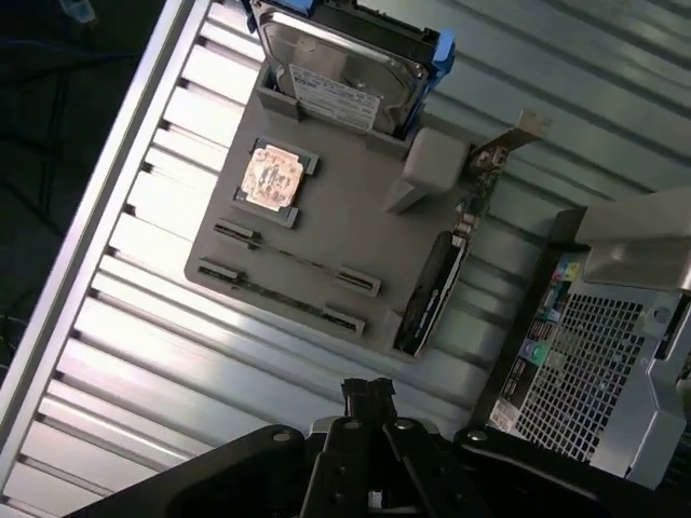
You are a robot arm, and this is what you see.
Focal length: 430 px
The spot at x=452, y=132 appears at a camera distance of 36.5 cm.
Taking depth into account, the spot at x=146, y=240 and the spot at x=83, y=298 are 7.6 cm apart.
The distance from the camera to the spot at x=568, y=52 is 37.1 cm.
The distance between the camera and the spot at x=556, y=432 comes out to 27.0 cm.
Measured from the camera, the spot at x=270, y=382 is 37.1 cm away.
